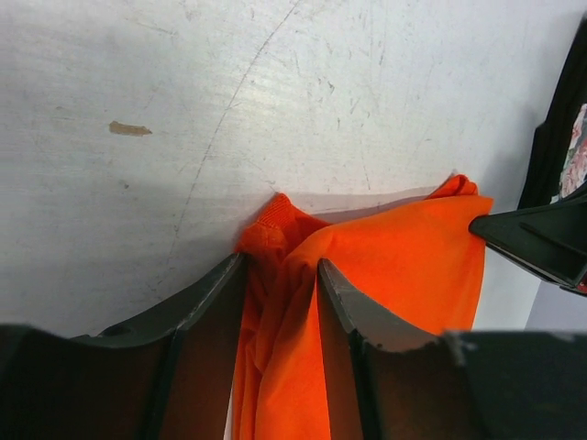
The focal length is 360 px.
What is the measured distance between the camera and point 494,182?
1.109 ft

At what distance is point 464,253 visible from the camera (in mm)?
299

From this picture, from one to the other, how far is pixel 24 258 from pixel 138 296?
0.037 meters

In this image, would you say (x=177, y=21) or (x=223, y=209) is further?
(x=223, y=209)

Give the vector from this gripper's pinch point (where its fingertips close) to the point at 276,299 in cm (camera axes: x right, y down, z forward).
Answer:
(-0.1, 1.5, 0.5)

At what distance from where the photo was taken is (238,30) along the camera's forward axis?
0.123m

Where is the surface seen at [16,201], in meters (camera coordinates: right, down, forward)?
(-0.073, -0.006, 0.095)

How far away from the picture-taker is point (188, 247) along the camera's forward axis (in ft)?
0.442

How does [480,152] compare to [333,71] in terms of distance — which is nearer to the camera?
[333,71]

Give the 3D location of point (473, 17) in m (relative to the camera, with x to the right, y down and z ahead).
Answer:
(0.115, -0.130, 0.225)

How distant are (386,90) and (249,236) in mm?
107

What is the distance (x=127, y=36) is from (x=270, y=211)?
8.1 cm

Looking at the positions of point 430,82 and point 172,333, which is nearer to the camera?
point 172,333

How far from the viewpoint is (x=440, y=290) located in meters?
0.292

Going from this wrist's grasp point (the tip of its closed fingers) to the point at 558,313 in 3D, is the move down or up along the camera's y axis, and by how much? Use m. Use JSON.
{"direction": "down", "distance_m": 0.145}

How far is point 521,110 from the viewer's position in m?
0.331

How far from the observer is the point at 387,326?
0.259ft

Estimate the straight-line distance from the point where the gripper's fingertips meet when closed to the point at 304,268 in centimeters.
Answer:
1.3

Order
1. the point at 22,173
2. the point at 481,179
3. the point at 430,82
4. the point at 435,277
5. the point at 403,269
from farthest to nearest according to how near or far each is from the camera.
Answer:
the point at 481,179 > the point at 435,277 > the point at 403,269 > the point at 430,82 > the point at 22,173

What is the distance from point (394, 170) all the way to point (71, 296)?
0.174m

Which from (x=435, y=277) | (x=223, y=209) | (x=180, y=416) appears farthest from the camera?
(x=435, y=277)

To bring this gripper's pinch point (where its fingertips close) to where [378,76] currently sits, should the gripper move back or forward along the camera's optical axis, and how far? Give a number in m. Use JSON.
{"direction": "forward", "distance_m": 0.030}

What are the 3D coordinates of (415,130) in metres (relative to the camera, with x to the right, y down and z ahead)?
(0.075, -0.057, 0.218)

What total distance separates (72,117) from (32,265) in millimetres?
43

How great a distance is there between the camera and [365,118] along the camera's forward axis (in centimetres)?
18.2

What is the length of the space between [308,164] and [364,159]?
0.042 meters

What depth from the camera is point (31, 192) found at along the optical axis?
3.81 inches
